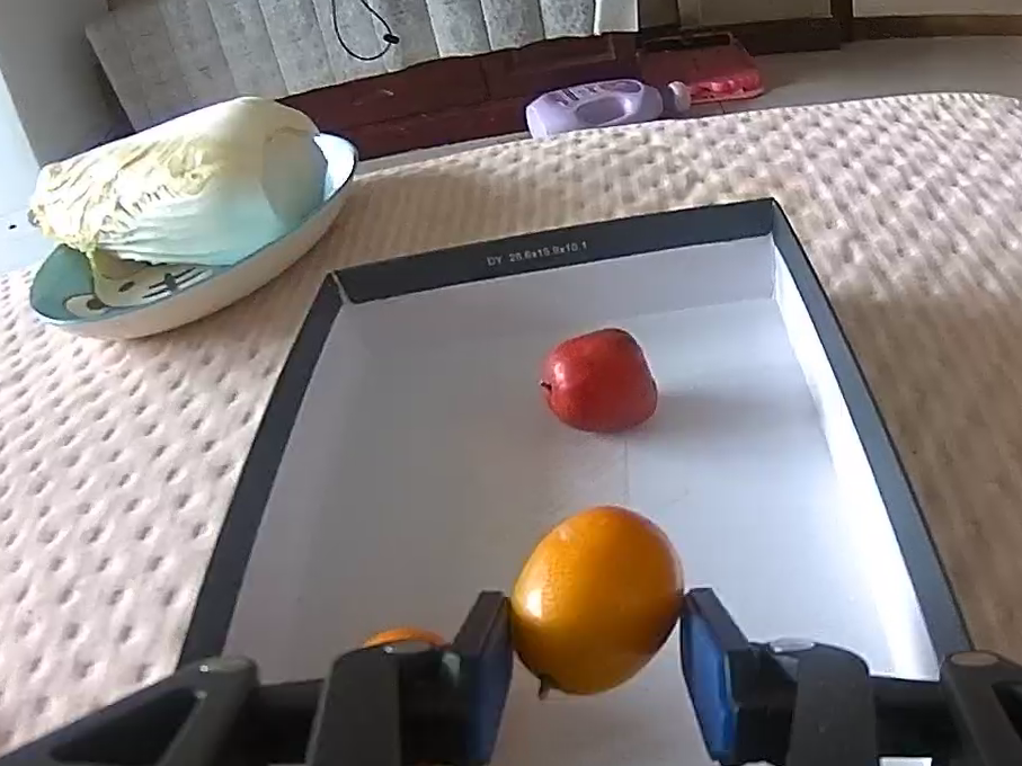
Prompt: Would the orange at (x=598, y=596) take up less of the picture if it were relocated to the red fruit at (x=598, y=382)'s position?
Response: yes

Prompt: Would a student be correct in claiming the camera is closer to the red fruit at (x=598, y=382) than to the orange at (x=598, y=596)?
Response: no

